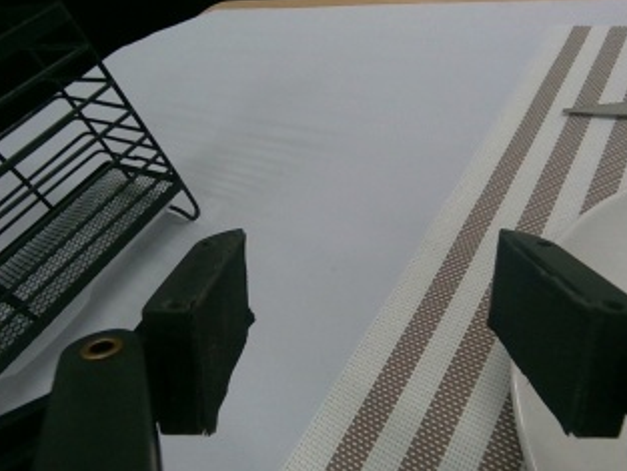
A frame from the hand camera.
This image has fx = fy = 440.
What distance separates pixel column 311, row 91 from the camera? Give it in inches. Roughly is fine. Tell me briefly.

The distance from the camera to pixel column 311, row 91 is 14 inches.

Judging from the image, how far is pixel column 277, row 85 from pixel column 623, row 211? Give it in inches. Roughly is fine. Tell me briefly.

The distance separating pixel column 277, row 85 and pixel column 623, row 211 is roughly 11 inches.

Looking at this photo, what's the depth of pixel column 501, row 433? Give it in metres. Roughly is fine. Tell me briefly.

Looking through the camera, pixel column 501, row 433 is about 0.14 metres away.

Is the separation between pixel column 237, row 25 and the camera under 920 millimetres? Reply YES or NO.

YES.

